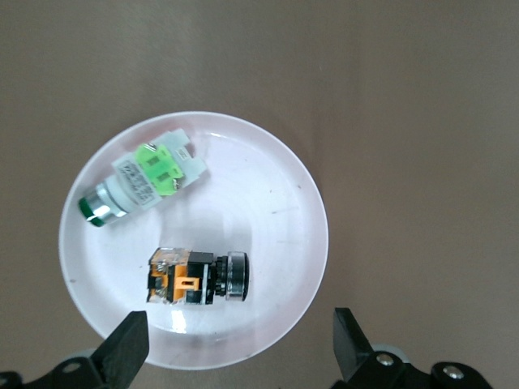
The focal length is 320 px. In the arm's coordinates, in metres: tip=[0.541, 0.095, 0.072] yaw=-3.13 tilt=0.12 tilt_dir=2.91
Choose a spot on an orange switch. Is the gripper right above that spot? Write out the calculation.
Orange switch: at (195, 281)
Where the gripper would land: (238, 281)
Error right in the image ≈ -0.029 m
Error up in the image ≈ 0.003 m
Image right, in the arm's axes = (cos(yaw), sin(yaw)) = (cos(-3.13), sin(-3.13)) = (-1.000, -0.012)
Image up, in the arm's axes = (-sin(yaw), cos(yaw)) = (0.012, -1.000)
Move = error right * image right + error up * image up = -0.029 * (-1.000, -0.012) + 0.003 * (0.012, -1.000) = (0.029, -0.003) m
New position = tip + move = (0.541, 0.095) + (0.029, -0.003) = (0.570, 0.092) m
Distance to move = sqrt(0.029^2 + (-0.003)^2) = 0.029 m
Lined up (within 0.02 m)? 0.029 >= 0.02, so no
